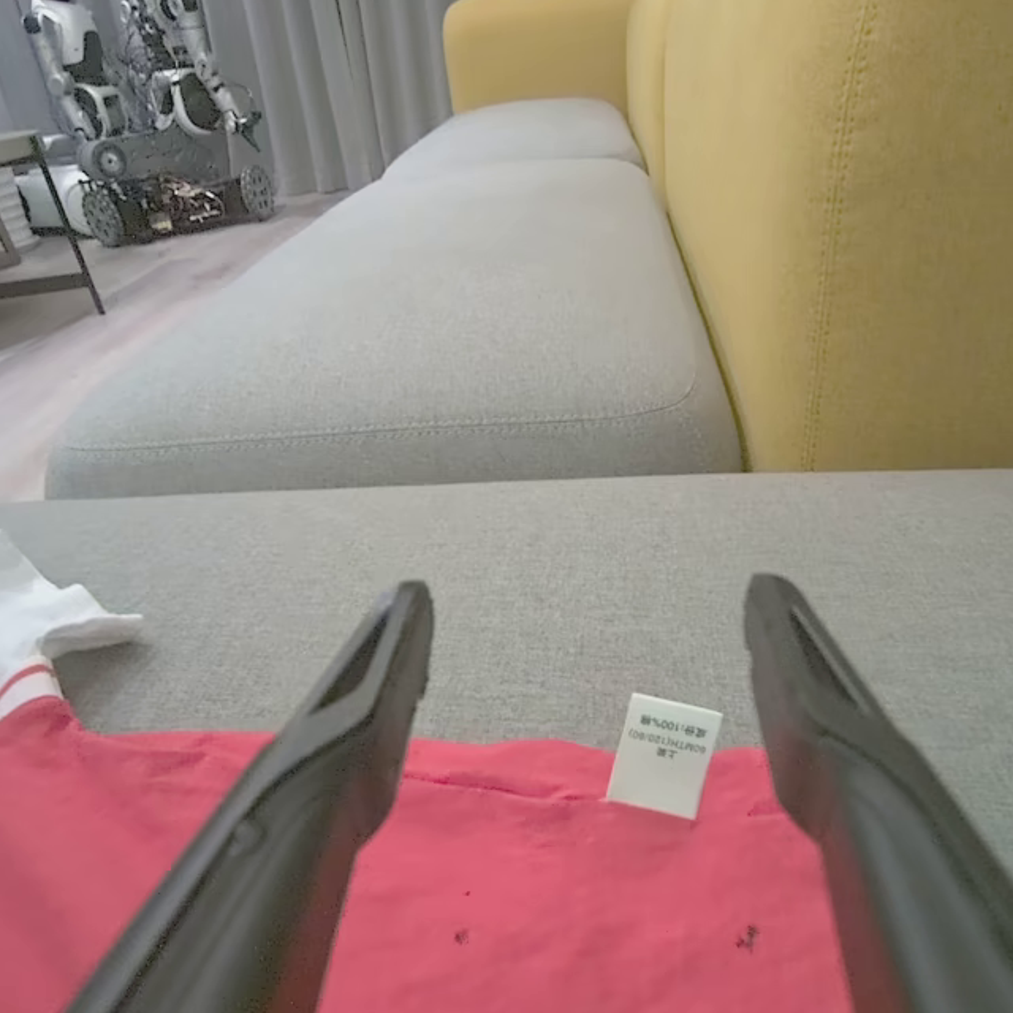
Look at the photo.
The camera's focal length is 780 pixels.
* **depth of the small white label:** 21.8 centimetres.
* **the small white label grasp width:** 2.6 centimetres.
